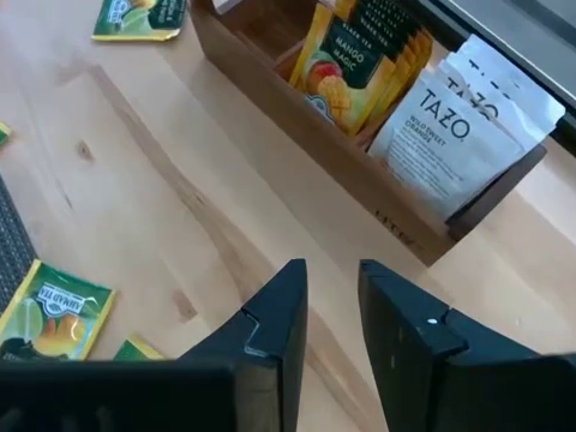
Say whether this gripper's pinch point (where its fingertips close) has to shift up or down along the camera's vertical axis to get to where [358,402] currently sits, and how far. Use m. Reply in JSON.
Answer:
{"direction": "down", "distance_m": 0.089}

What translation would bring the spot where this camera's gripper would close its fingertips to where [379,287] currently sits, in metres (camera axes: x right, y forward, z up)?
(0.006, -0.023, 0.002)

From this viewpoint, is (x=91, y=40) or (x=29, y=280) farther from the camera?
(x=91, y=40)

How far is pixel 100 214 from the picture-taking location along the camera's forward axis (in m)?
0.28

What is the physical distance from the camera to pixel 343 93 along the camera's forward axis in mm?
234

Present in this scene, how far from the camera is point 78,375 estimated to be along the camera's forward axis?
0.03m

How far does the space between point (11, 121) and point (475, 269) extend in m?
0.36

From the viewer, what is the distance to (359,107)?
0.760 feet

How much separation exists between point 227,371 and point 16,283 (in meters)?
0.29

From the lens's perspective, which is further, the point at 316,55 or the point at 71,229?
the point at 71,229

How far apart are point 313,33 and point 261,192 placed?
0.11 m

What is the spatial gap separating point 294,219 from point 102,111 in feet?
0.57

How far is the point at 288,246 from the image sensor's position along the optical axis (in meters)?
0.26

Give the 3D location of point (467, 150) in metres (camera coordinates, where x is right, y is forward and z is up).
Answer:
(0.093, 0.197, 0.034)

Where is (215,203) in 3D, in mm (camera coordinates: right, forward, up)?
(-50, 272, 9)

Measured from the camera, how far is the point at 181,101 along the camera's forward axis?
0.997 ft

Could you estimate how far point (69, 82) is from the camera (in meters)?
0.32

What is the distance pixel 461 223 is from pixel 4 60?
14.75 inches

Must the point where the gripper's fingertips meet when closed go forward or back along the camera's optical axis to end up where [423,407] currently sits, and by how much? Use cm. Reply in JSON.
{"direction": "back", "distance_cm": 4.2}

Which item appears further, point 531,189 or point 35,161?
point 35,161

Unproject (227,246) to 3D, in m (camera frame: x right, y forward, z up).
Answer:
(-0.040, 0.261, -0.020)

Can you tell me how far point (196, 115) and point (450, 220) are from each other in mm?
197

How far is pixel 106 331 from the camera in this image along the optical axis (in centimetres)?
24.6

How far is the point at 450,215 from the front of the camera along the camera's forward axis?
0.21 m

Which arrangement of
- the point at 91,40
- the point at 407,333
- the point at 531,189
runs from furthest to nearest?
1. the point at 91,40
2. the point at 531,189
3. the point at 407,333

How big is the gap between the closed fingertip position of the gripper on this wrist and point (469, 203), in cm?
13.0

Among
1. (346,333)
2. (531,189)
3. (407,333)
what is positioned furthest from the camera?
(531,189)
